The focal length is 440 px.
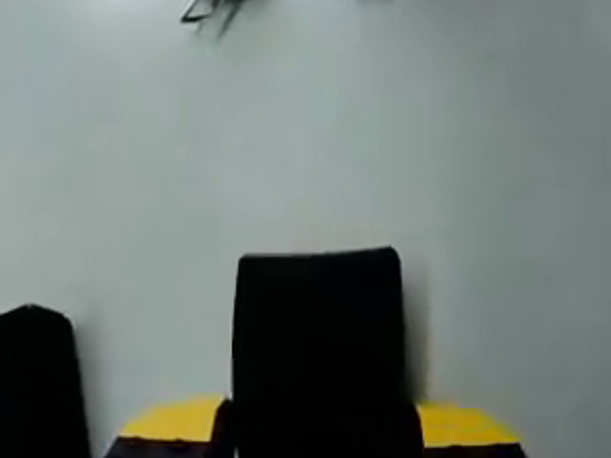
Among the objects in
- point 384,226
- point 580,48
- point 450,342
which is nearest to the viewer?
point 450,342

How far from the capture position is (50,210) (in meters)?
0.212

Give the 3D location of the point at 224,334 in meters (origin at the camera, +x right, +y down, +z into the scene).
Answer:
(-0.031, 0.042, 0.167)

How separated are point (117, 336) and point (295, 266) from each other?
4.02 inches

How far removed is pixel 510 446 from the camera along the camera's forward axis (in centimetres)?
7.8

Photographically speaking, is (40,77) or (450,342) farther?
(40,77)

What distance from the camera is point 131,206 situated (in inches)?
7.97

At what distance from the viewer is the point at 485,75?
20.2 cm

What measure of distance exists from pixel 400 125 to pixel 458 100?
1.30 inches

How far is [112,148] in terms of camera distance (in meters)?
0.223

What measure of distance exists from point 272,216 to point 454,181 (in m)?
0.079

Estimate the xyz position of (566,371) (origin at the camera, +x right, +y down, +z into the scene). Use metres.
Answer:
(0.095, 0.055, 0.136)

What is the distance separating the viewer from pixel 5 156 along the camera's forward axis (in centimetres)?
24.3

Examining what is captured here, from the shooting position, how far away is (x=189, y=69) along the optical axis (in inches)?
9.47

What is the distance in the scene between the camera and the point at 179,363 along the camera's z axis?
0.539 feet

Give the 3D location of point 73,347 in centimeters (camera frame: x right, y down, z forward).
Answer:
(-10.2, 5.4, 17.0)

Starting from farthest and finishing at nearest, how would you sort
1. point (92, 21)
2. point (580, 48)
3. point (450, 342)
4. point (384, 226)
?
point (92, 21)
point (580, 48)
point (384, 226)
point (450, 342)

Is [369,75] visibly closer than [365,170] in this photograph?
No

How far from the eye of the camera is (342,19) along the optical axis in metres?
0.238

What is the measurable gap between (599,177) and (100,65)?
30.5cm

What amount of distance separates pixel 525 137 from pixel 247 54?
0.157m

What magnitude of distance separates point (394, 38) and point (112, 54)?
18.9 centimetres
